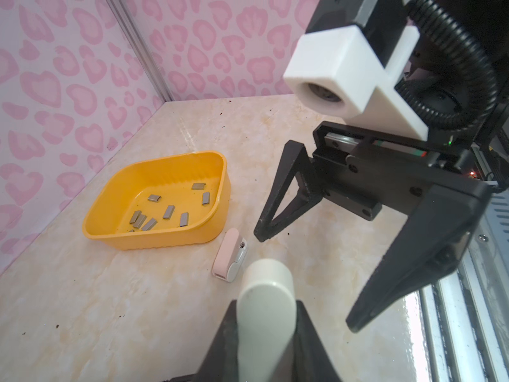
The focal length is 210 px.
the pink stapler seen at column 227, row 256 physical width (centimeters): 4.2
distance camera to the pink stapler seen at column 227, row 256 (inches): 11.8
